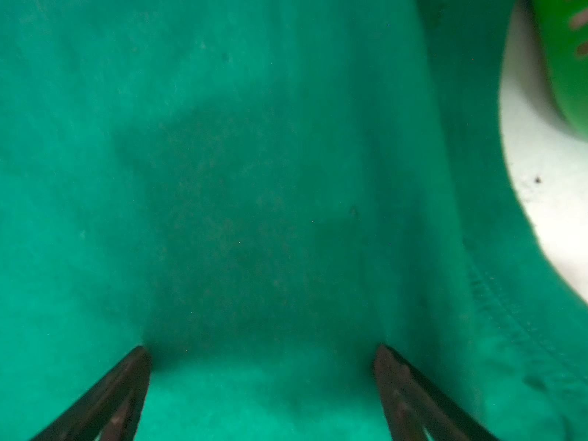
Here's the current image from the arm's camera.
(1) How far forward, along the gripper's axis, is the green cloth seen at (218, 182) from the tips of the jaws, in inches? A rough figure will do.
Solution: 1
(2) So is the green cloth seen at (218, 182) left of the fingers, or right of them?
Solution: left
